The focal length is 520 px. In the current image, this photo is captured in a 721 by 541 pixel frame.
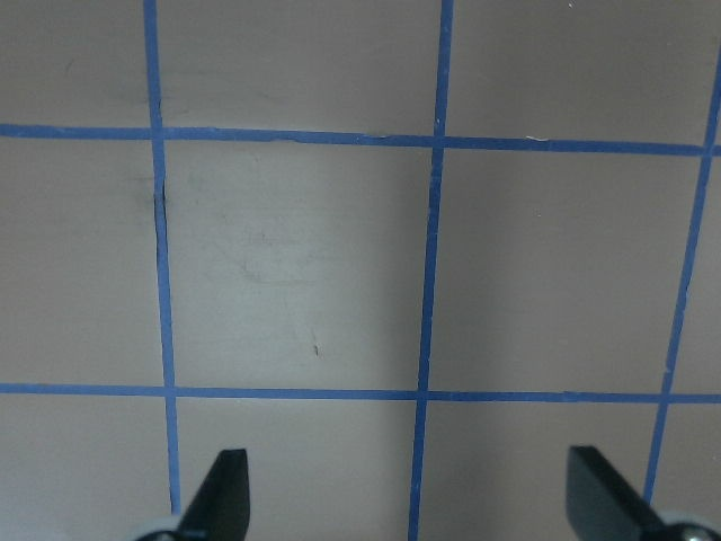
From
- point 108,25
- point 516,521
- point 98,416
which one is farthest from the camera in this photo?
point 516,521

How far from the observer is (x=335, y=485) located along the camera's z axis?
52.3 cm

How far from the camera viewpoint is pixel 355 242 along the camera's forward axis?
1.539 feet

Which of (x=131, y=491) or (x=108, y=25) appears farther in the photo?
(x=131, y=491)

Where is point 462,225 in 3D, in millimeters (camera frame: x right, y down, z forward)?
(87, -39, 469)

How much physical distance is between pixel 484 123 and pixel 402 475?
1.137ft

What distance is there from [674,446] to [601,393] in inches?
3.99

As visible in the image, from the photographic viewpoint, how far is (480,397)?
0.506 m

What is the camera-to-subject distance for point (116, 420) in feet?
1.640

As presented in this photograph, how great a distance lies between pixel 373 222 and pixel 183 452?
292 millimetres

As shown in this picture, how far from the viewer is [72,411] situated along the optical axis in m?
0.497

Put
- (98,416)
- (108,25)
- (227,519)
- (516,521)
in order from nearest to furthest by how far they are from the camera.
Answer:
(227,519) → (108,25) → (98,416) → (516,521)

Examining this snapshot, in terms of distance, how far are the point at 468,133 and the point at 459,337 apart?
18.6cm

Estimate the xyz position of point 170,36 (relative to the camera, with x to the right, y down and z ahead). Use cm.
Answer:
(-16.0, -19.1, 42.7)

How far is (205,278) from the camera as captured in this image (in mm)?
472

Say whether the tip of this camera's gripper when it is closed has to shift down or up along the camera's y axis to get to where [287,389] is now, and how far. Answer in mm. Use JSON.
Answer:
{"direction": "down", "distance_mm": 56}

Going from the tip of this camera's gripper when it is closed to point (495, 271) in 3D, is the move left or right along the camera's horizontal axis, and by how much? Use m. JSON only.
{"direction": "right", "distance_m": 0.107}

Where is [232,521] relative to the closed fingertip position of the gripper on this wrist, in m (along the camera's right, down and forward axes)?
(-0.045, 0.004, -0.031)

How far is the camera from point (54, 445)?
1.654 ft

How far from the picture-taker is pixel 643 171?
463 mm

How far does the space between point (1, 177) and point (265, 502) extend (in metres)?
0.387

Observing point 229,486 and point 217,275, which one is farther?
point 217,275

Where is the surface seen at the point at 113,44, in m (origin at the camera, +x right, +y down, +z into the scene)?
(-0.207, -0.185, 0.427)

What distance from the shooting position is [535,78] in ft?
1.453

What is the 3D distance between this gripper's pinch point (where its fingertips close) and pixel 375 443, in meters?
0.371

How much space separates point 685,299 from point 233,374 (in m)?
0.433
